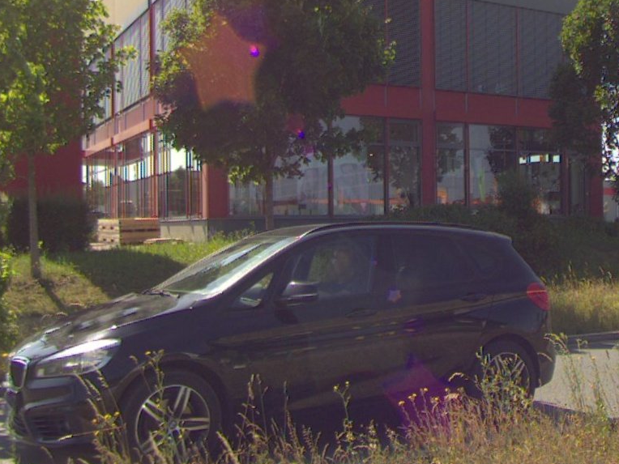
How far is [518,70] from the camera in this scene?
30.8 metres

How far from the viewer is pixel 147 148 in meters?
31.0

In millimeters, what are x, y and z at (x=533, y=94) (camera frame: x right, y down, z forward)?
(8929, -5270, 31242)

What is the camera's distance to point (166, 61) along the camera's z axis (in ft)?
54.9

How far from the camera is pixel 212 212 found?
2533 cm

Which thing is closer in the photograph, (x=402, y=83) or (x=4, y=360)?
(x=4, y=360)

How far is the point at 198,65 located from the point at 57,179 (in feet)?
28.5

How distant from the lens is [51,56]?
14978mm

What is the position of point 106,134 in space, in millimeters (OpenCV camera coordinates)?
(-9207, -4320, 36840)

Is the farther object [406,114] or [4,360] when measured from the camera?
[406,114]

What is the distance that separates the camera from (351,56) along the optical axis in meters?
16.9

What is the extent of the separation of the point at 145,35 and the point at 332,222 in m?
10.6

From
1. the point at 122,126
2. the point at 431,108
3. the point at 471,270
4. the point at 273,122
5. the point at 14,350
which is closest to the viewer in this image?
the point at 471,270

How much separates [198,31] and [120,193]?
789 inches

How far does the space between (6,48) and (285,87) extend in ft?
27.7

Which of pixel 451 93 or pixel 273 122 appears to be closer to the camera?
pixel 273 122

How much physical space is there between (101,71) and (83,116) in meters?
0.94

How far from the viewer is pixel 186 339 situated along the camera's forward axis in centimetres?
512

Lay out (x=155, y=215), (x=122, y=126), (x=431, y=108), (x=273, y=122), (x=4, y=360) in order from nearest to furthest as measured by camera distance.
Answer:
1. (x=4, y=360)
2. (x=273, y=122)
3. (x=155, y=215)
4. (x=431, y=108)
5. (x=122, y=126)

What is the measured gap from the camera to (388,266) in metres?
6.41

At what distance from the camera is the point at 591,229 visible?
2804cm

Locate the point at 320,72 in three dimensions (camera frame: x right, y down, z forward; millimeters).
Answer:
(231, -3160, 16369)

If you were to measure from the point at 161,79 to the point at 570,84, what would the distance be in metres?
14.0
